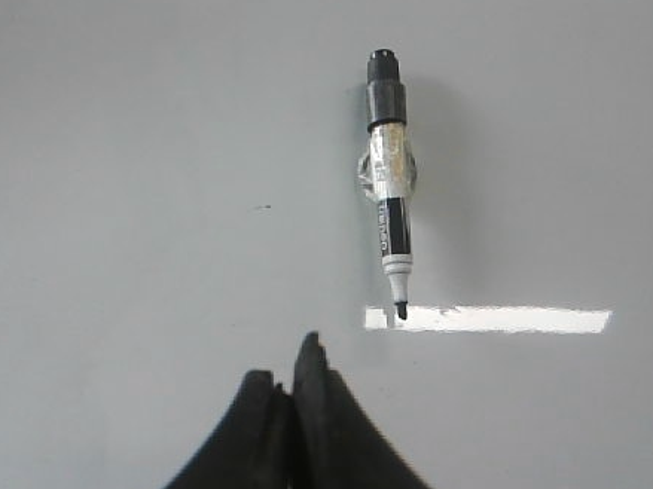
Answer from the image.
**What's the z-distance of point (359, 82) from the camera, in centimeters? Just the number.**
38.9

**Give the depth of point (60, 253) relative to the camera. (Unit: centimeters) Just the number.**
36.8

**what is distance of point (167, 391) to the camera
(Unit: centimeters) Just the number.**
35.8

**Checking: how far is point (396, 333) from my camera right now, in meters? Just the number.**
0.366

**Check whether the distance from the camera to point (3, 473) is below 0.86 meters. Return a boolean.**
True

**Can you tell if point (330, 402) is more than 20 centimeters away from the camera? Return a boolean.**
False

